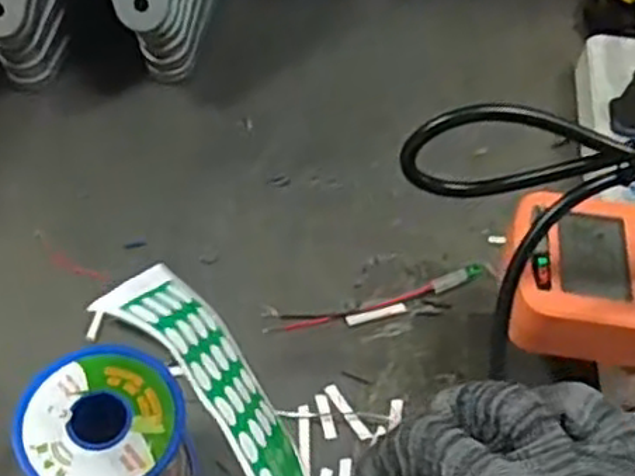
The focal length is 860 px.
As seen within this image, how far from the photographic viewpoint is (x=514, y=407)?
0.257 meters

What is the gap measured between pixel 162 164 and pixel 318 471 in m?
0.207

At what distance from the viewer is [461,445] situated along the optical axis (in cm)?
25.6

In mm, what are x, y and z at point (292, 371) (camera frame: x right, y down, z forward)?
(-12, 65, 413)

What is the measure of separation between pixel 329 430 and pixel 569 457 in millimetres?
155

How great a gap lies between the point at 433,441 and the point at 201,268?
21.9 cm

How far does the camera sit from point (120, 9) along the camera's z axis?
18.69 inches

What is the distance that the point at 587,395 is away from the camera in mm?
278

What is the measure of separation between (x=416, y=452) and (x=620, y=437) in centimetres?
6.5

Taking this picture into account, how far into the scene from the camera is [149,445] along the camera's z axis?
323 mm

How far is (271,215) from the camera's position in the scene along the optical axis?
47.2 centimetres

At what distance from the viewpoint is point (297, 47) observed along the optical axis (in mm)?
546

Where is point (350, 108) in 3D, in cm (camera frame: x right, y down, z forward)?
(1.9, -7.6, 52.1)

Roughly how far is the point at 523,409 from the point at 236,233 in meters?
0.239

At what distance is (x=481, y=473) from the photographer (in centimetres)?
25.0

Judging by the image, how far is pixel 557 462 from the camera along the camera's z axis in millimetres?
255

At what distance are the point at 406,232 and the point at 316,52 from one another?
0.471ft

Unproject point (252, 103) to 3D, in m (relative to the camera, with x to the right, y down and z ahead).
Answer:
(-0.040, -0.080, 0.522)
